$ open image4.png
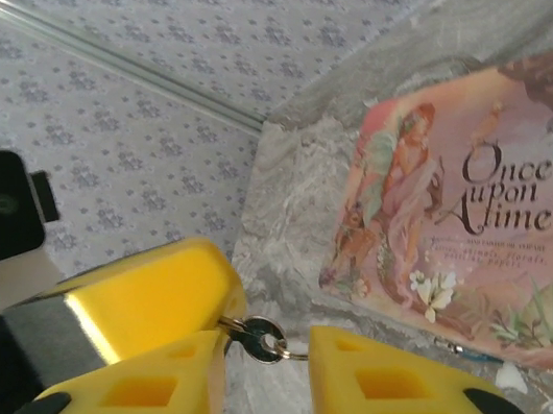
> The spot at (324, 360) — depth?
3.0 inches.
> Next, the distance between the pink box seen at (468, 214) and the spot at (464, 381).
8.3 inches.
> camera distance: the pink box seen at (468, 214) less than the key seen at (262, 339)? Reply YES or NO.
NO.
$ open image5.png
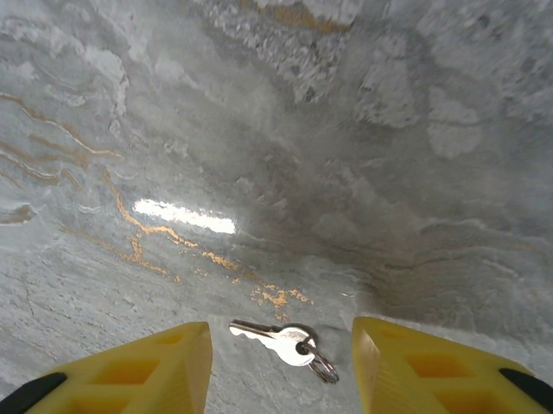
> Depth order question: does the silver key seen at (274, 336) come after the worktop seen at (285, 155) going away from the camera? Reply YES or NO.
YES.
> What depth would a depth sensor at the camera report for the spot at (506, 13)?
2.7 inches.
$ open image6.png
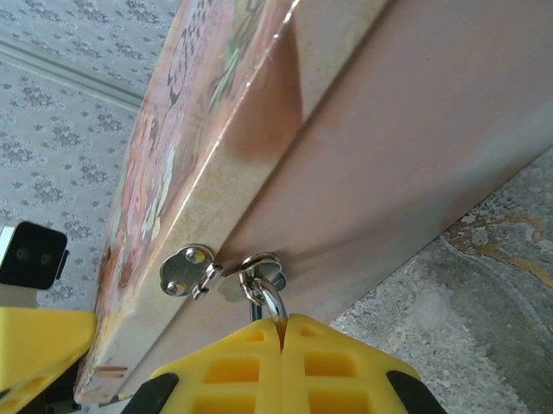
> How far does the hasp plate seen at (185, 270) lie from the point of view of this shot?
3.5 inches.
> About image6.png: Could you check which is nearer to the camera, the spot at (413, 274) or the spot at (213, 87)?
The spot at (213, 87).
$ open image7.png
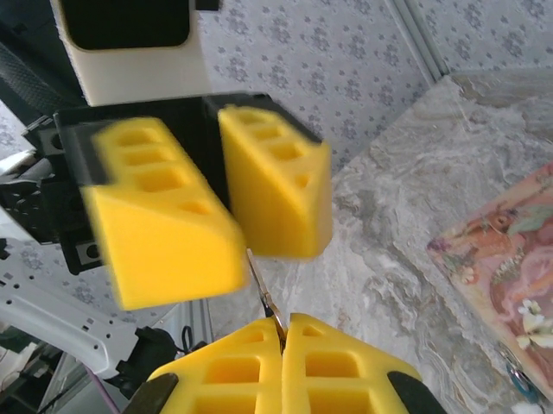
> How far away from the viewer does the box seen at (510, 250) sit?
10.8 inches.
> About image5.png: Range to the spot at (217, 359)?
5.0 inches.
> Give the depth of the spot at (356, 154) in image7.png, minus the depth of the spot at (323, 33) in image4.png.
7.4 inches.
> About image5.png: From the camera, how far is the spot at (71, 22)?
3.6 inches.
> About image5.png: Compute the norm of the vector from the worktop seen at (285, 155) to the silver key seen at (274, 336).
2.5 inches.
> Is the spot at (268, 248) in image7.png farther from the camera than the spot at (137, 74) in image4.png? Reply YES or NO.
NO.
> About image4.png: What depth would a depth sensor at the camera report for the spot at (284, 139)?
28.9 inches.
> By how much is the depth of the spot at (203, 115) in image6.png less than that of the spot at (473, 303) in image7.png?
7.1 inches.
